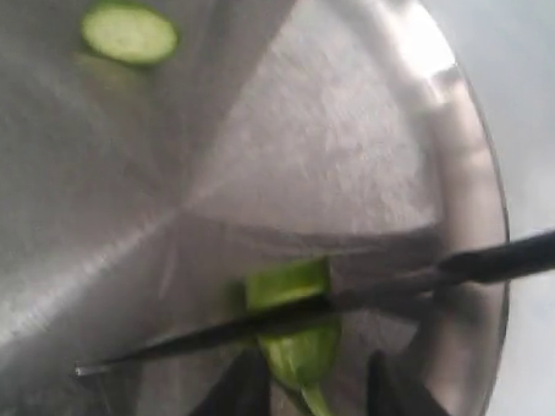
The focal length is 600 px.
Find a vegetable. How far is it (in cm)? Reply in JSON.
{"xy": [122, 29], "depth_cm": 17.2}
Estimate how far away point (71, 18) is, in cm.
17.9
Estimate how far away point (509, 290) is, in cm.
24.4
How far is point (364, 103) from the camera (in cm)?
22.9
